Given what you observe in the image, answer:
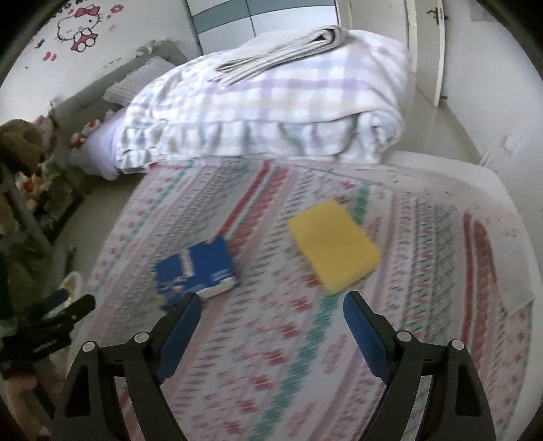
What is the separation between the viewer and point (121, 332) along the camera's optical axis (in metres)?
0.197

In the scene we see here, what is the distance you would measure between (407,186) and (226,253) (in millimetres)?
253

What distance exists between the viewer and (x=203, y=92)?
273 millimetres

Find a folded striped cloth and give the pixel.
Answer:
(288, 51)

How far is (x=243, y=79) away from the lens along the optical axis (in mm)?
238

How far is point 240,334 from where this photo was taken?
18.4cm

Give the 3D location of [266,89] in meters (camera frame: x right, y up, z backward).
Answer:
(-0.008, 0.197, -0.226)

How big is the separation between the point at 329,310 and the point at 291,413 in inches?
4.06

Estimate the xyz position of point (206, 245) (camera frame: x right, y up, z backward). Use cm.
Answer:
(-7.3, -0.7, -22.0)

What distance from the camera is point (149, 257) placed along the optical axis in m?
0.258

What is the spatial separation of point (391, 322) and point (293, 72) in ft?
1.005

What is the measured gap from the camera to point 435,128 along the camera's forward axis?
101.2cm

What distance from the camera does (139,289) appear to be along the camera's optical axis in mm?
231

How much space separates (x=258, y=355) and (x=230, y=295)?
0.226 ft

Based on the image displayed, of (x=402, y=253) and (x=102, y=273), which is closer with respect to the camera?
(x=402, y=253)

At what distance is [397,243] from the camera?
0.205m

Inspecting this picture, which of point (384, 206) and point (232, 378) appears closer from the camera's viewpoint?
point (232, 378)
